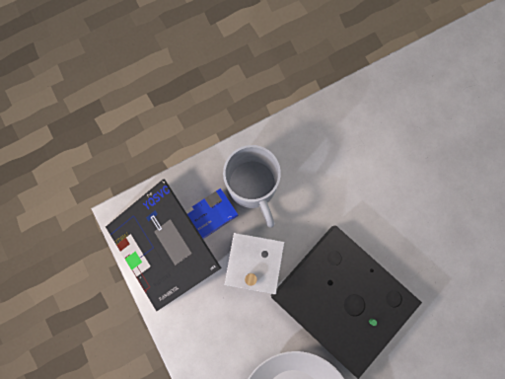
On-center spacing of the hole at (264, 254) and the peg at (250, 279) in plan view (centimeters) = 3.7
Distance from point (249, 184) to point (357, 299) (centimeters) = 23.0
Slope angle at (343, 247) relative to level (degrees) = 1
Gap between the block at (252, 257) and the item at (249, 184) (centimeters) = 1.6
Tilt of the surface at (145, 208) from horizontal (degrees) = 24
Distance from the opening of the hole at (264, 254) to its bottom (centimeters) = 1.2
